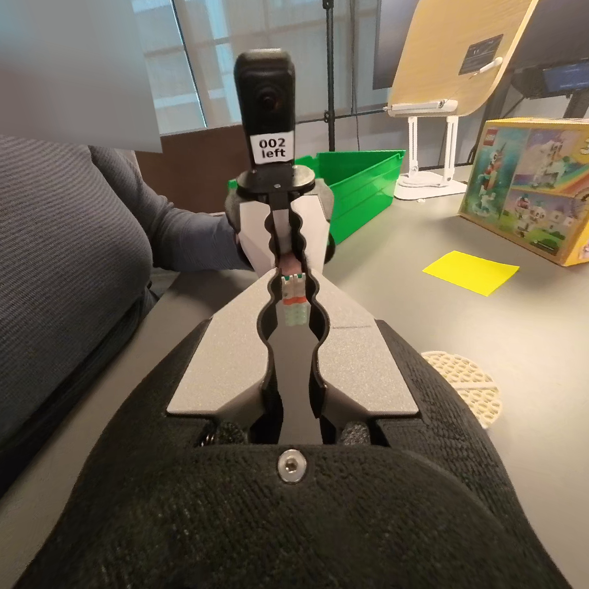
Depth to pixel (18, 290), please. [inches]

About 6.7 in.

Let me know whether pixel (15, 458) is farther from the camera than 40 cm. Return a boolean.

False

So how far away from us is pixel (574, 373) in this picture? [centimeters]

19.1 cm from the camera.

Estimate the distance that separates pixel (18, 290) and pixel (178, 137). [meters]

It's about 2.975 m.

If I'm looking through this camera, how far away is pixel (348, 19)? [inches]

Around 83.5 in.

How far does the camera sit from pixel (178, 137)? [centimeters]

About 249.5 cm from the camera.

